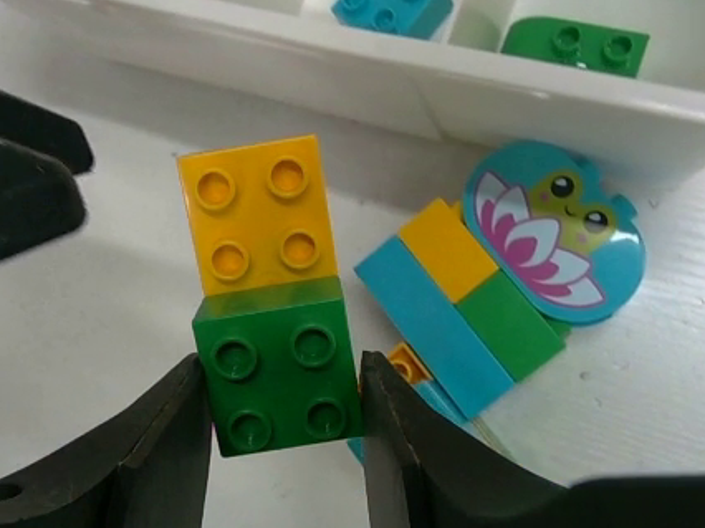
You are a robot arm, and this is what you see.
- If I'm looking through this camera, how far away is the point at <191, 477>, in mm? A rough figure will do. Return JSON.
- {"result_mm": 111}
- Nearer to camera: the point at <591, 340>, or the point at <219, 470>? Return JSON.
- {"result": "point at <591, 340>"}
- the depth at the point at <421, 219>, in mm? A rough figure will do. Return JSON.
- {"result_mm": 221}
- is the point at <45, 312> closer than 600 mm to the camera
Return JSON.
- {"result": true}
